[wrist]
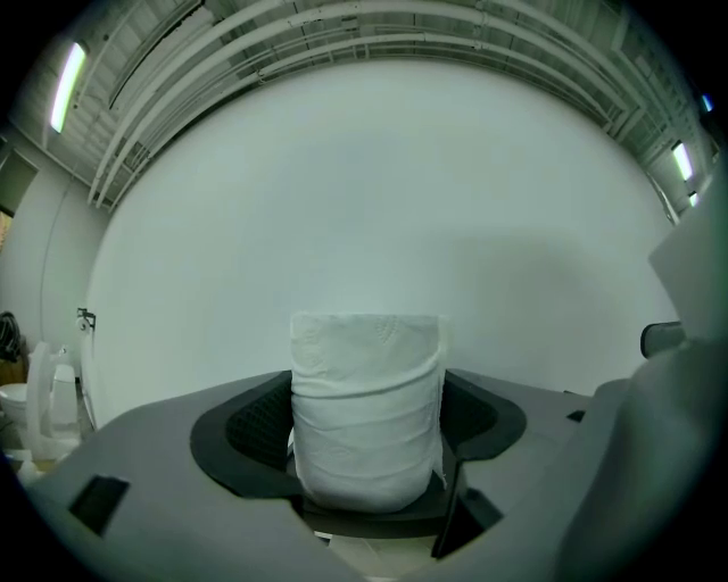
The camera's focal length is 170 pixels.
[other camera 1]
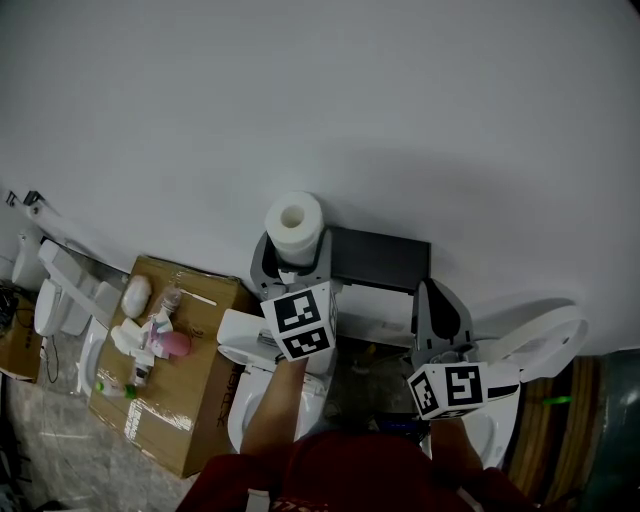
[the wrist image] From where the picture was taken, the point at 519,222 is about 17.7cm away.
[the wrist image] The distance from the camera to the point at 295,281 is 19.5cm.
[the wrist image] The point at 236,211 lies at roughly 24.5cm from the camera.
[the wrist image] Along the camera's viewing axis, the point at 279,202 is 23.2cm out.
